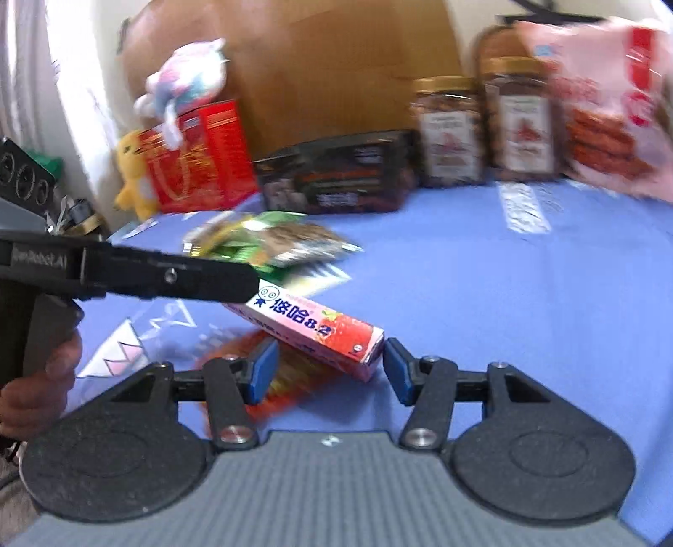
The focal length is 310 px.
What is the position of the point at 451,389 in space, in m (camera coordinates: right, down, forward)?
(0.034, 0.032, 0.076)

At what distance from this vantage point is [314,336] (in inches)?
5.68

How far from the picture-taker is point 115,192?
2.502ft

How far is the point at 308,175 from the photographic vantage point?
0.38m

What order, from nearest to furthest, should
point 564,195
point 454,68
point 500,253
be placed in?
point 500,253 → point 564,195 → point 454,68

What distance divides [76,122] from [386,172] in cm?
88.5

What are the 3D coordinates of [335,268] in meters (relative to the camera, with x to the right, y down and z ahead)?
(0.006, -0.002, 0.276)

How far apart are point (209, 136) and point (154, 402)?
0.53 m

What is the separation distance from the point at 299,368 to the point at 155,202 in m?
0.63

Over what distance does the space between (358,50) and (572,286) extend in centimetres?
46.4

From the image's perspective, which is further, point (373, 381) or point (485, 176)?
point (485, 176)

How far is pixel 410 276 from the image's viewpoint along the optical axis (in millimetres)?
239

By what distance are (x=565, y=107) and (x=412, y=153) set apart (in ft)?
0.75

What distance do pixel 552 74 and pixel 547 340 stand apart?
353 mm

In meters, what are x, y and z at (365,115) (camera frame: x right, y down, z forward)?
(0.065, -0.265, 0.491)

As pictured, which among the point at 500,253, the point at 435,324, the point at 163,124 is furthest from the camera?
the point at 163,124

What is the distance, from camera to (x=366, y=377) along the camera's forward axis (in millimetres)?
147

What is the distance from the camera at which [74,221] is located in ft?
2.27

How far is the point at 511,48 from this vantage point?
31.4 centimetres

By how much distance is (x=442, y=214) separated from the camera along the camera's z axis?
324 mm

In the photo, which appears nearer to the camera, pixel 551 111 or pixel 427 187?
pixel 551 111

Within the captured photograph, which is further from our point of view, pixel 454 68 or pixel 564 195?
pixel 454 68

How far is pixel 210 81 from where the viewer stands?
1.522 ft
